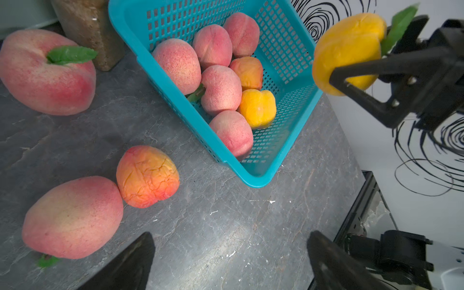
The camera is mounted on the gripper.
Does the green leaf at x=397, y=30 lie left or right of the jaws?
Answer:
right
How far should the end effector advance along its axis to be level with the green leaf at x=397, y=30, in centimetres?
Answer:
12.2 centimetres
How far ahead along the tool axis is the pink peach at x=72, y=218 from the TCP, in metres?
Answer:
0.039 metres
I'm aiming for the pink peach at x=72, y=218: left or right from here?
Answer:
left
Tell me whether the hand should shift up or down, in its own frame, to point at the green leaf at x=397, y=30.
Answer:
up
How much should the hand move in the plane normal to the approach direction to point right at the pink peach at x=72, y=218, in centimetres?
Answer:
13.9 centimetres to the left, 2.9 centimetres down
